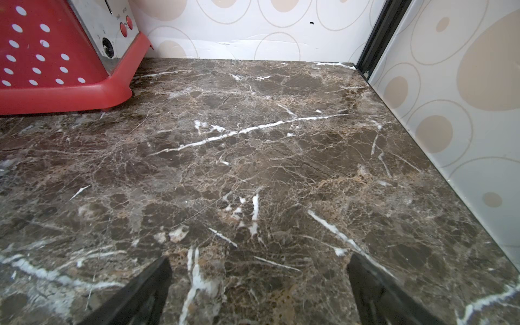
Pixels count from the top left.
How much more forward travel do the fingers need to be level with the red polka-dot toaster?
Answer:
6 inches
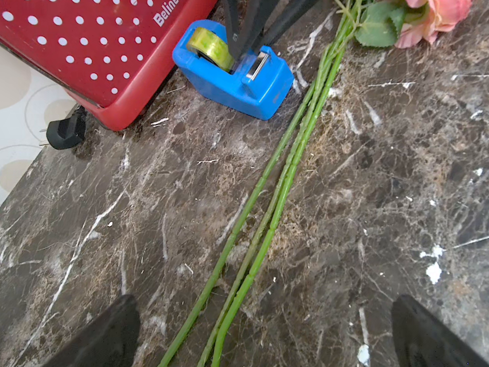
How much more forward travel do the fingers need to be level with the tape?
Answer:
7 inches
